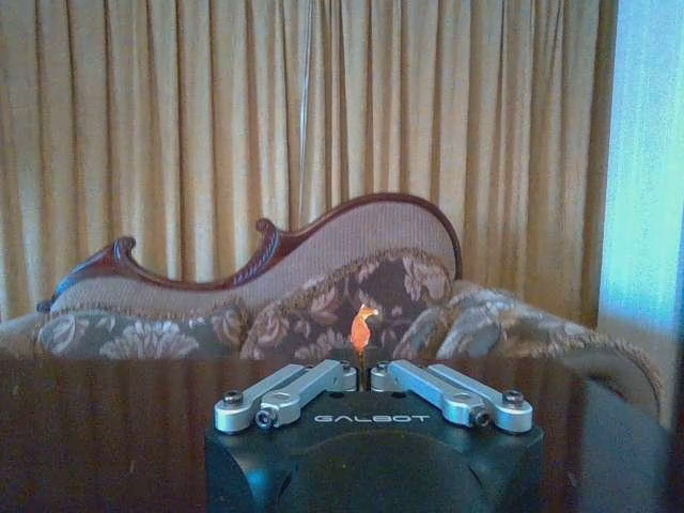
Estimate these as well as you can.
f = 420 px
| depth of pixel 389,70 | 218.4 cm |
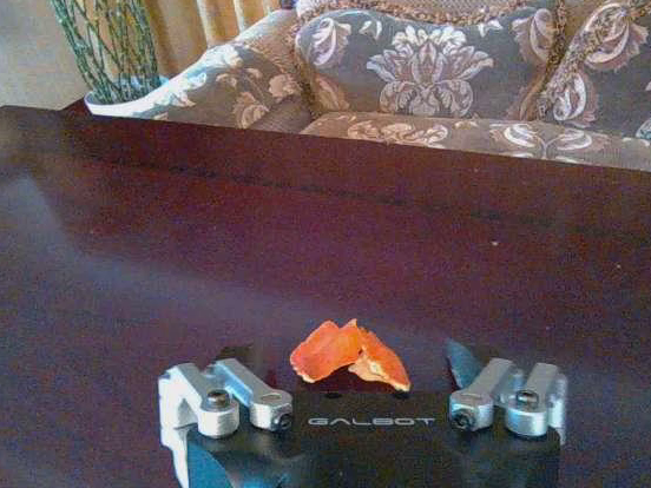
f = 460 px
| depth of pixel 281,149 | 38.1 cm |
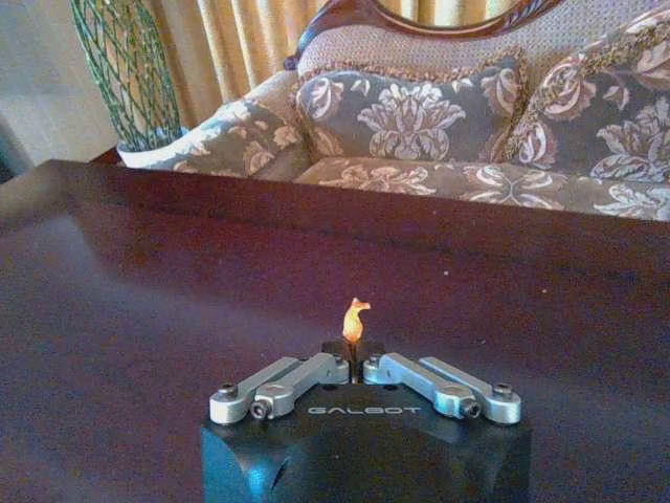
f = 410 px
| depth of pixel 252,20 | 203.2 cm |
